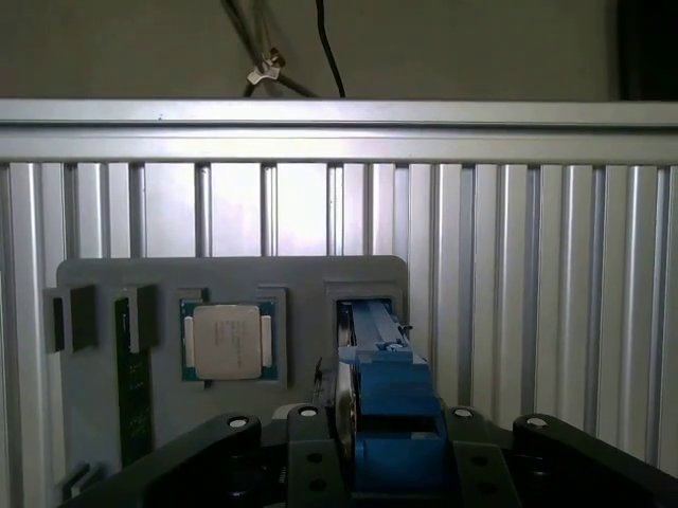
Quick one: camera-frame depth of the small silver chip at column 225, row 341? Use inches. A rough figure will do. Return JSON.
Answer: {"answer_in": 9}
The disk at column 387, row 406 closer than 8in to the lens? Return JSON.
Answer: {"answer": true}
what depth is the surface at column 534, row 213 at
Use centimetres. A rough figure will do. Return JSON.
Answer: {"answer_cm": 25}
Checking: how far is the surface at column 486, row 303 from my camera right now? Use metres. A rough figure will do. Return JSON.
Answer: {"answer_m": 0.25}
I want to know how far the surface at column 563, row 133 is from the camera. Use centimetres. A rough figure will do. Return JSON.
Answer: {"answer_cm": 25}
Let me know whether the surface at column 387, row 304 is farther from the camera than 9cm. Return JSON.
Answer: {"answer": true}
